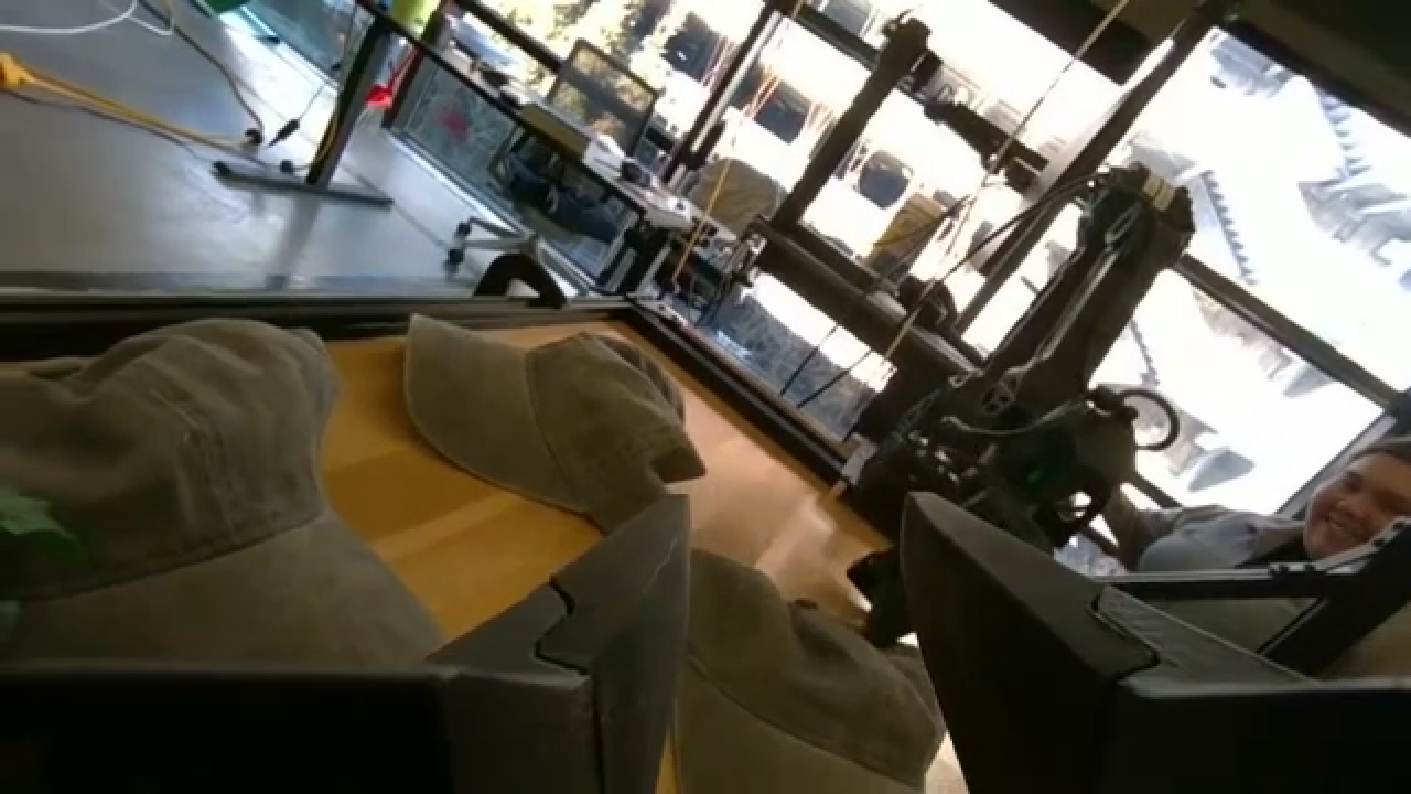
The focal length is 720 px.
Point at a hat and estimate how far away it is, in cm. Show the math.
Location: (552, 417)
Edge pixels: (405, 347), (701, 473)
Apparent size = sqrt((701 - 405)**2 + (473 - 347)**2) = 322 px
True size ~ 20.2 cm
Depth = focal length * true size / apparent size = 720 * 20.2 / 322 = 45.2 cm
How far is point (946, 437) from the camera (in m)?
0.711
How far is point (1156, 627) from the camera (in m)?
0.063
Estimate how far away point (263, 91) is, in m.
3.451
